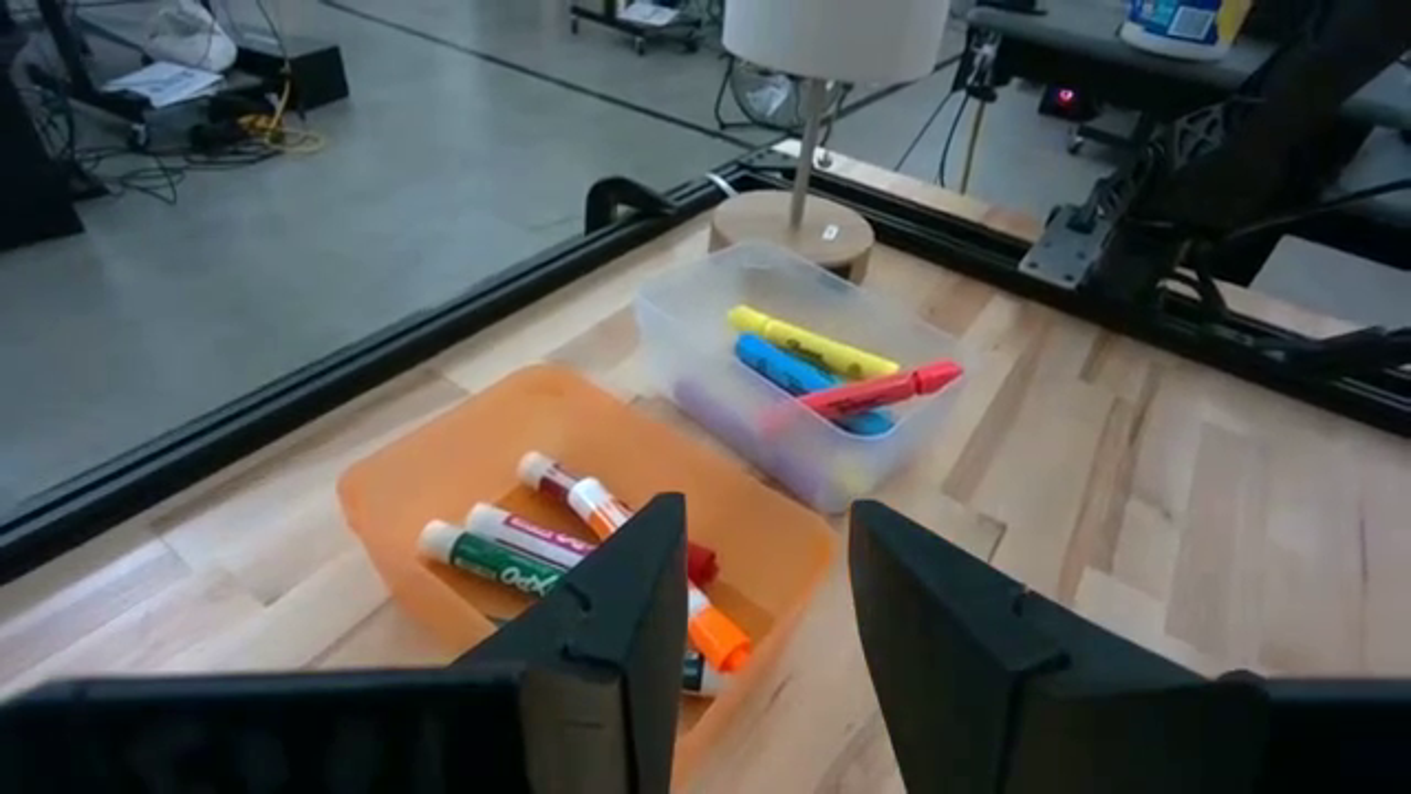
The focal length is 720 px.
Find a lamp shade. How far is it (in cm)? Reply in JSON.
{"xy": [830, 40], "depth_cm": 45.2}
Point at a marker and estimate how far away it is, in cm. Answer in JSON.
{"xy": [849, 362], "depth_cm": 46.3}
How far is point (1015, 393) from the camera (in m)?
0.510
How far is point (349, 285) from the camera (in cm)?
201.2
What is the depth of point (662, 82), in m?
3.733
